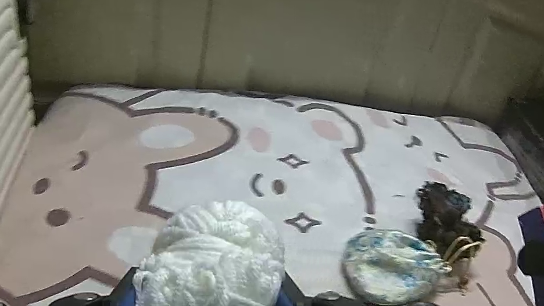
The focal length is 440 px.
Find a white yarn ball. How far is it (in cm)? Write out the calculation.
Pixel: (207, 287)
Edges: (136, 290), (281, 281)
Span in the image = √((281 - 136)² + (290 - 281)²) = 145 px
Real span ≈ 4.4 cm
Depth = focal length · real span / span in the image = 440 · 4.4 / 145 = 13.4 cm
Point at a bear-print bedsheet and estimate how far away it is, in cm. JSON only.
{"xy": [116, 158], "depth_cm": 48.9}
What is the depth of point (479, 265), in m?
0.421
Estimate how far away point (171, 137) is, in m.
0.525
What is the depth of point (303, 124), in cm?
57.7
